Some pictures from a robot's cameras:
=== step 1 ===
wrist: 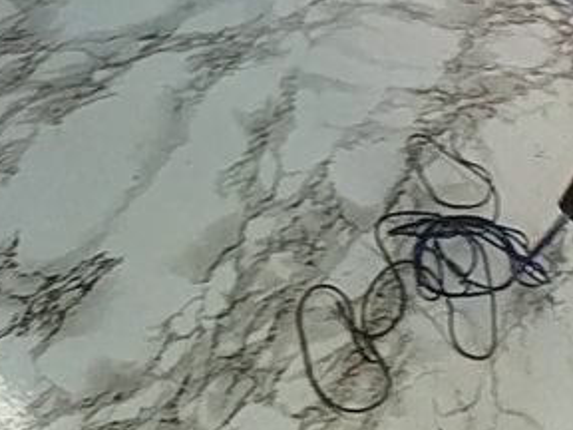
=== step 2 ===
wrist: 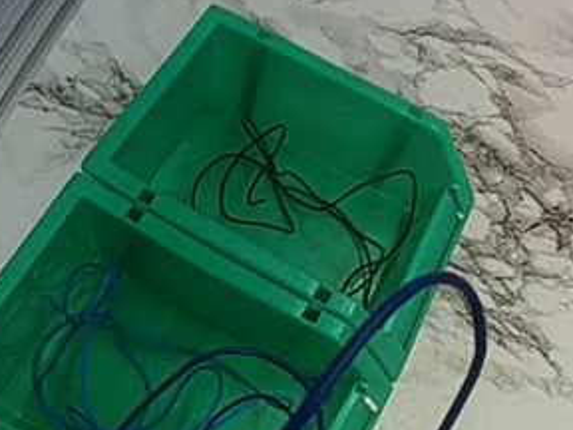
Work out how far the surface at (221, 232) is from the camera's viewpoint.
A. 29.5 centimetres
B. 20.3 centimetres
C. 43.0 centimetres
A
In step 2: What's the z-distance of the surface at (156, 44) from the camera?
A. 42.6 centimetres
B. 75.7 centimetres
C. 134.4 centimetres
A
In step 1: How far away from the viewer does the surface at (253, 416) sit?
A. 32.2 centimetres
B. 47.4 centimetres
A
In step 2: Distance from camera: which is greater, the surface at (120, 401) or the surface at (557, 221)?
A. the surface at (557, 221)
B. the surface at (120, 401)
A
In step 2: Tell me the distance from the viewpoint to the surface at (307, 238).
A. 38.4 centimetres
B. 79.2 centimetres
A
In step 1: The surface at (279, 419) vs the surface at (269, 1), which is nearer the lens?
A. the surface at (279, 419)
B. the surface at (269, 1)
A
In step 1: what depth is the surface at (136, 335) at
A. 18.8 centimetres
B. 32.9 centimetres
B
